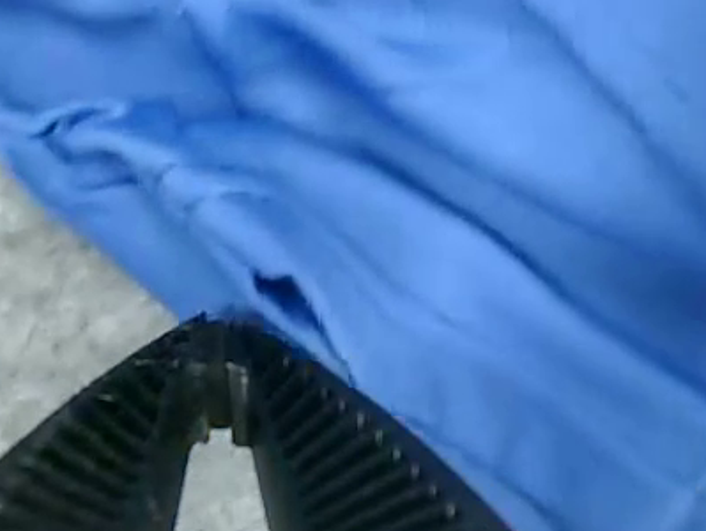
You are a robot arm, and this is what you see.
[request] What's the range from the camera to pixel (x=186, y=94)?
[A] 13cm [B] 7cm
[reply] [A] 13cm
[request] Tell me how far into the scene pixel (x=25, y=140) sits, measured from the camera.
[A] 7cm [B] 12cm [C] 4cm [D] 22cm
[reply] [B] 12cm
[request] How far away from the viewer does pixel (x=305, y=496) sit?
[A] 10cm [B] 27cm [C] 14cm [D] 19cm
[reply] [A] 10cm
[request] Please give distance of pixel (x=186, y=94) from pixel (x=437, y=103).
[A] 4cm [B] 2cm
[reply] [A] 4cm
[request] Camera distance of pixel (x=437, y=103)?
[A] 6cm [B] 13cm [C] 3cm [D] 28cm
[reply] [B] 13cm
